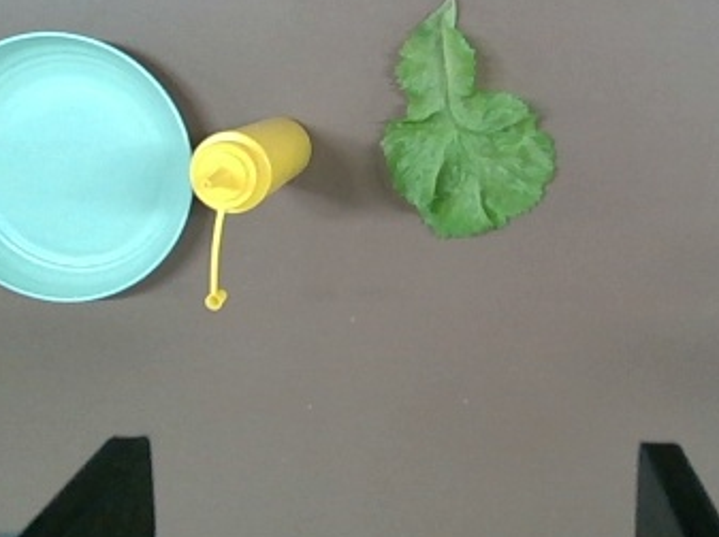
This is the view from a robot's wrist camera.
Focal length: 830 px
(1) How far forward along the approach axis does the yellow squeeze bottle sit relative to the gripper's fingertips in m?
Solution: Around 0.305 m
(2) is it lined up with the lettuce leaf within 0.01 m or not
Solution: No
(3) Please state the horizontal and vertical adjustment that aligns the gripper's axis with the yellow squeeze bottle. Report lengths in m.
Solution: 0.107 m left and 0.021 m up
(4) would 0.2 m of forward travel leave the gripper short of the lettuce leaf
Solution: Yes
